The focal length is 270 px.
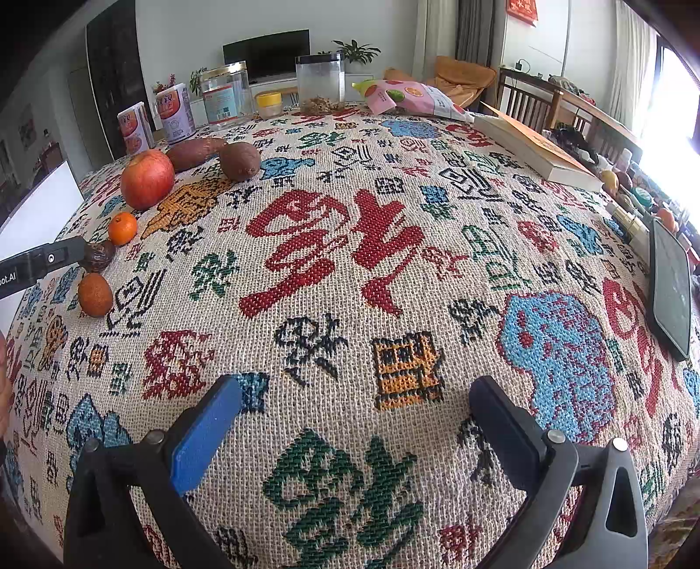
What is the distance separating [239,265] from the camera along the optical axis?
155 millimetres

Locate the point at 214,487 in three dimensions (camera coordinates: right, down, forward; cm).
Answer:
(-5.7, 7.7, 8.0)

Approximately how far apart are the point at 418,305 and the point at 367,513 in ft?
0.332

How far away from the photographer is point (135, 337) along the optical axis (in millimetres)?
122

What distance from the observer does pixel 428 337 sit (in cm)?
12.4

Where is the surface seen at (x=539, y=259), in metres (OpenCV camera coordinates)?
(0.134, -0.030, 0.160)

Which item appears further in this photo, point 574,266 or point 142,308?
point 574,266

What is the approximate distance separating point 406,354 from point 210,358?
9.4 centimetres

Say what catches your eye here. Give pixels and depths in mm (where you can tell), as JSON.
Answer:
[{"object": "book", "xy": [538, 151], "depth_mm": 247}, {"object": "snack bag", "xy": [407, 99], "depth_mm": 340}, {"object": "phone", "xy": [672, 287]}, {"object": "dark fruit", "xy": [99, 256]}]

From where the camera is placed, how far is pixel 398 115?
1.230 feet

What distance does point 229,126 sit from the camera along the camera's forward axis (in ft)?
1.217

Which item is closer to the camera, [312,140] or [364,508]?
[364,508]

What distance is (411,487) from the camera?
0.083m

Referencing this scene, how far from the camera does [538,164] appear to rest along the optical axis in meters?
0.254

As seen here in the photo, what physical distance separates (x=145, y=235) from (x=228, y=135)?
10.35 inches

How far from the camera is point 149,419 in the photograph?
0.094 meters

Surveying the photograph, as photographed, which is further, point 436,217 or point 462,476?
point 436,217

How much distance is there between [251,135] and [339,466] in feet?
1.346
